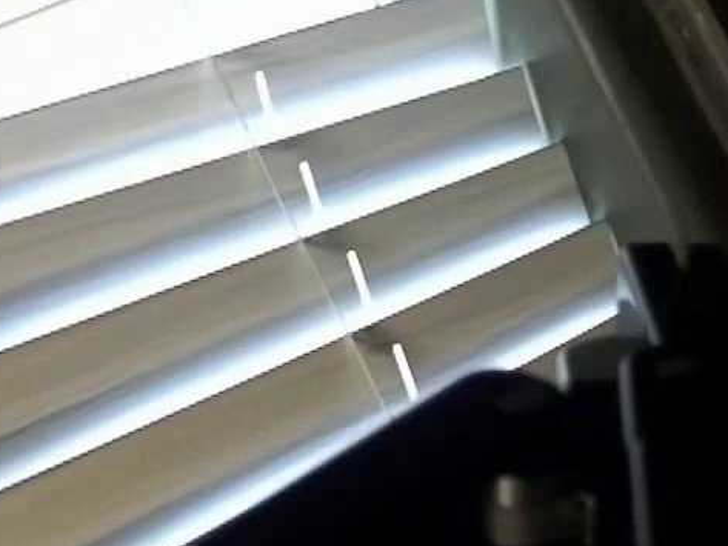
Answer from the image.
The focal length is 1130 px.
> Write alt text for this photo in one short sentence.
Tilted window blinds with bright light coming through, partly blocked by a dark object in the foreground.
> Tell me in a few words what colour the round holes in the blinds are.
The holes are elongated slots, not round; they look white.
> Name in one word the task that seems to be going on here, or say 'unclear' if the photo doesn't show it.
Unclear
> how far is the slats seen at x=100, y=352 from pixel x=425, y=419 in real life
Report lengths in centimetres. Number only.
32.6
